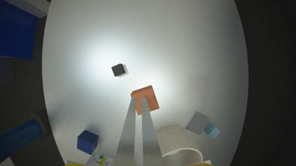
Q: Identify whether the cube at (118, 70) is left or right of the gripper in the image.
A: left
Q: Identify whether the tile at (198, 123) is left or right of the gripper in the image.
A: right
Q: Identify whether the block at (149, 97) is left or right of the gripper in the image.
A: right
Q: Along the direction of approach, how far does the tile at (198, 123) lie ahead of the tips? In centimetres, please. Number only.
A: 3.3
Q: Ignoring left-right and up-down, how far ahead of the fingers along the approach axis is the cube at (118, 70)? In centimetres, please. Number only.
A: 7.0
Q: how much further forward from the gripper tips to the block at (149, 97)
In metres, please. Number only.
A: 0.032
